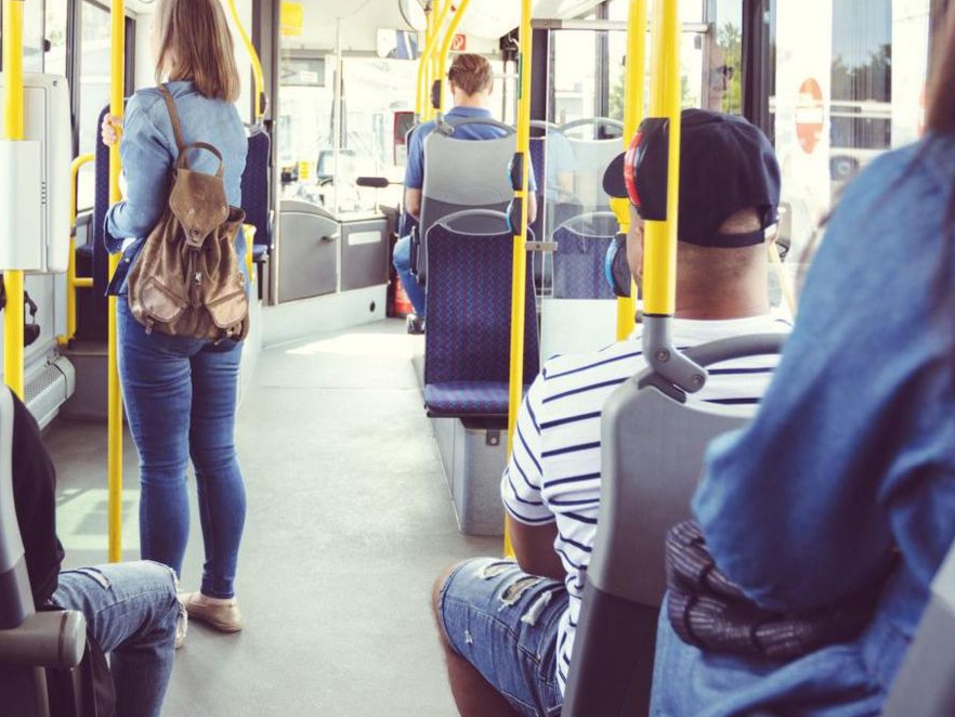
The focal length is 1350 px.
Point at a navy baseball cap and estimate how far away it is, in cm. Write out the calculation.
Pixel: (707, 177)
Endpoints: (612, 161), (780, 190)
Size in the image = sqrt((780 - 612)^2 + (190 - 161)^2) = 170 px
Physical size ≈ 23.2 cm
Distance from the camera = focal length * physical size / size in the image = 1350 * 23.2 / 170 = 184.2 cm
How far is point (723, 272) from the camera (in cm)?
181.4
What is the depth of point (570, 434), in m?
1.659
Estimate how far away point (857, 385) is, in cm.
96.6
